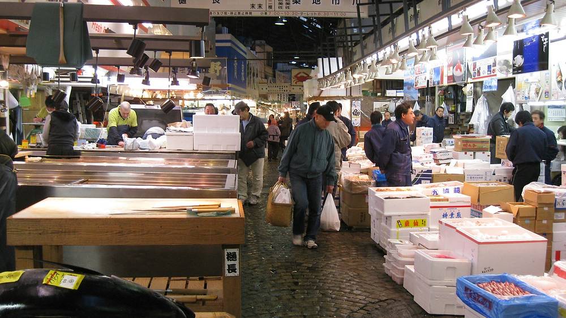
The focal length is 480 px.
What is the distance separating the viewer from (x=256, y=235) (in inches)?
308

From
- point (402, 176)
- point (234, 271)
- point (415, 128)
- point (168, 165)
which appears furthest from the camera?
point (415, 128)

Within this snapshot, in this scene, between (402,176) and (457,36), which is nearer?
(402,176)

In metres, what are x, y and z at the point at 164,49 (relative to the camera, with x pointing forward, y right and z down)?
(8.57, -2.10, -1.95)

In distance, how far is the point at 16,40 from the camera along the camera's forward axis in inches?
300

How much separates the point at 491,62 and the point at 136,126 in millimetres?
7839

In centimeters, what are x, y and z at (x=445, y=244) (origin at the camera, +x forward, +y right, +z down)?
(493, 166, 88)

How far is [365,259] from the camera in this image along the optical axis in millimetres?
6551

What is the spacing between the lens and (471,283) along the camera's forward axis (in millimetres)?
3408

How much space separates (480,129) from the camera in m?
12.1

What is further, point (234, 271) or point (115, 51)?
point (115, 51)

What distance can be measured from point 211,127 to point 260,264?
290 cm

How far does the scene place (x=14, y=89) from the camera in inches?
519

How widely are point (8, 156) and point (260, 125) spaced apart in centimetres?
601

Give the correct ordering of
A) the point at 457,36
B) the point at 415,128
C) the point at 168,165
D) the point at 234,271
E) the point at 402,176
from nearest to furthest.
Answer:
1. the point at 234,271
2. the point at 168,165
3. the point at 402,176
4. the point at 457,36
5. the point at 415,128

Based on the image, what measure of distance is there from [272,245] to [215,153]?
190cm

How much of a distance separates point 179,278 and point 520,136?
20.4 ft

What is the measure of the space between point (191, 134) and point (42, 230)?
525 centimetres

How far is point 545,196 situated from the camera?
561 cm

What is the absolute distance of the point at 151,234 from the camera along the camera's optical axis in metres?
3.12

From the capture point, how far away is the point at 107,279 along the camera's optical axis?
2078mm

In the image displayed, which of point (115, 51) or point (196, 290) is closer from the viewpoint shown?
point (196, 290)

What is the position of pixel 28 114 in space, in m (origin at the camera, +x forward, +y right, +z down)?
(14.80, -7.81, -1.36)
